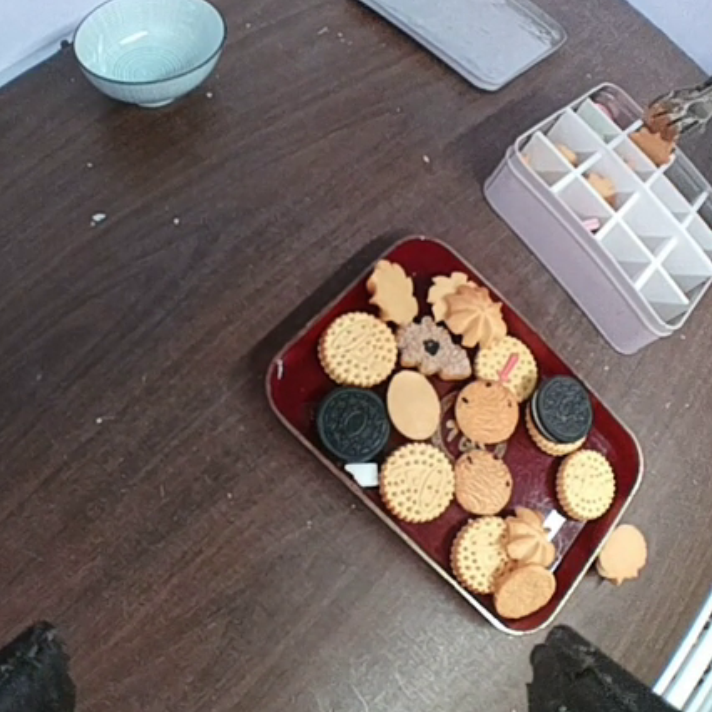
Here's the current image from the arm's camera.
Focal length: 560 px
Q1. If the camera rolled a half turn around its lens axis, which side of the image would the white divided box at x=666, y=231 be on, right or left?
A: left
B: right
A1. A

Q2. Which side edge, left or right, could the pale ribbed bowl at x=144, y=47 reach only after the longer sideways trip?
A: right
B: left
A2. A

Q3. If one sentence says the white divided box at x=666, y=231 is not left of centre and another says the white divided box at x=666, y=231 is not right of centre, which sentence is correct, the first or the second?
A: the second
B: the first
A3. B

